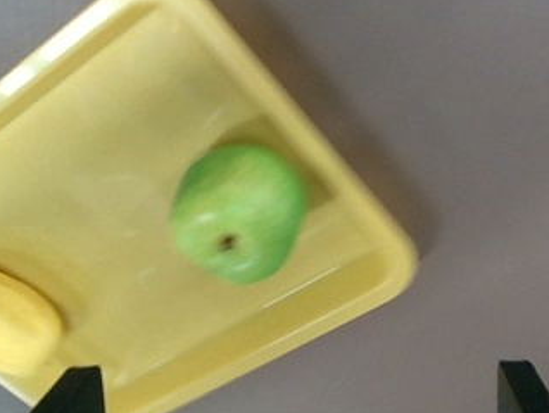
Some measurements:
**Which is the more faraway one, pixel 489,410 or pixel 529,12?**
pixel 489,410

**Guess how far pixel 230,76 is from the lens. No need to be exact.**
16 inches

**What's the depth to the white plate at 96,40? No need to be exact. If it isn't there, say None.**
None

